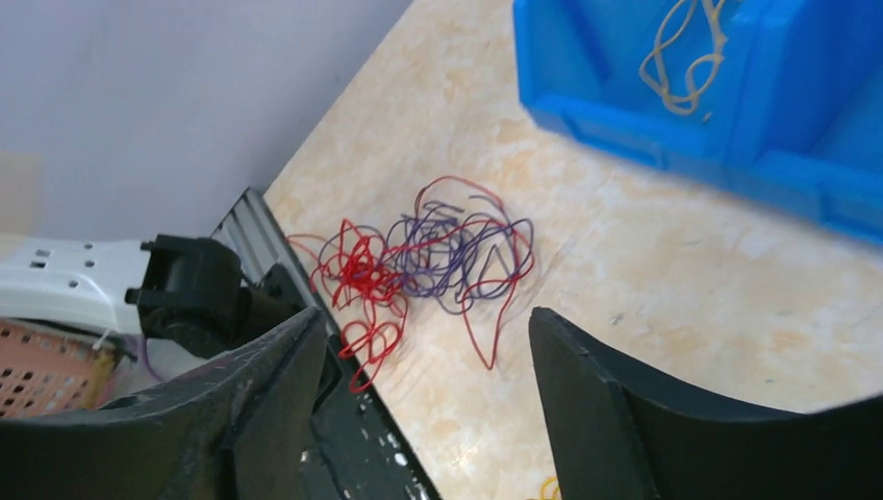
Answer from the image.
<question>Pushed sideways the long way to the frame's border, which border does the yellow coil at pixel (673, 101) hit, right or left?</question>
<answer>Left</answer>
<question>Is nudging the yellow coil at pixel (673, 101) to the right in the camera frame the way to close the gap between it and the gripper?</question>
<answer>No</answer>
